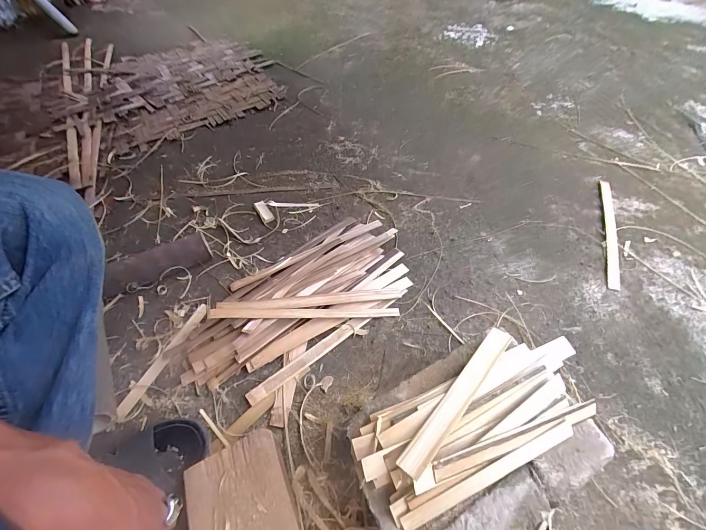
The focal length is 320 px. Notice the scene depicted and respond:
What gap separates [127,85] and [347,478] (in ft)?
4.776

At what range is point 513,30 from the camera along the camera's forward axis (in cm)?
135.6

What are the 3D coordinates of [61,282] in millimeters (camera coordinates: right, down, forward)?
(-280, 17, 304)

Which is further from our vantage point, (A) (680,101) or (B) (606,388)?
(A) (680,101)

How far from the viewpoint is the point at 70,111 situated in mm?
1079

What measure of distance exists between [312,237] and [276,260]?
101mm

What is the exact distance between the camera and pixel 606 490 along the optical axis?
1.419ft

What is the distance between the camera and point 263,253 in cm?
70.8

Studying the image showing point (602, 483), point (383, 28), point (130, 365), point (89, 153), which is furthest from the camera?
point (383, 28)

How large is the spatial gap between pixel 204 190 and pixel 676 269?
1.089 m

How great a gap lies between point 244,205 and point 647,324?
0.874 m

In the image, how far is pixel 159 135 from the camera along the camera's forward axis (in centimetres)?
98.8

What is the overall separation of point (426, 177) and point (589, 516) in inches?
28.34

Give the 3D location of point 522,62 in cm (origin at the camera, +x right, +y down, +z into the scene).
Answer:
(63.5, -75.7, 118.4)

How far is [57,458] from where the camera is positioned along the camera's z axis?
245 mm

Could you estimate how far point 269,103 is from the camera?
1107 millimetres

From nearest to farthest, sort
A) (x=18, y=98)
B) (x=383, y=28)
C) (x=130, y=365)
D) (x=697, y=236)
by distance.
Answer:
(x=130, y=365), (x=697, y=236), (x=18, y=98), (x=383, y=28)

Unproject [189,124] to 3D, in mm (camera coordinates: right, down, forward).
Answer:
(-531, -454, 1026)

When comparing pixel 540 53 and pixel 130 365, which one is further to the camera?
pixel 540 53

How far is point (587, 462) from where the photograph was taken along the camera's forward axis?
0.370 meters

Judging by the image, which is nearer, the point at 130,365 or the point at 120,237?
the point at 130,365

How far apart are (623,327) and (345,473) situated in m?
0.543

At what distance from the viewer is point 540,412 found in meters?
0.376
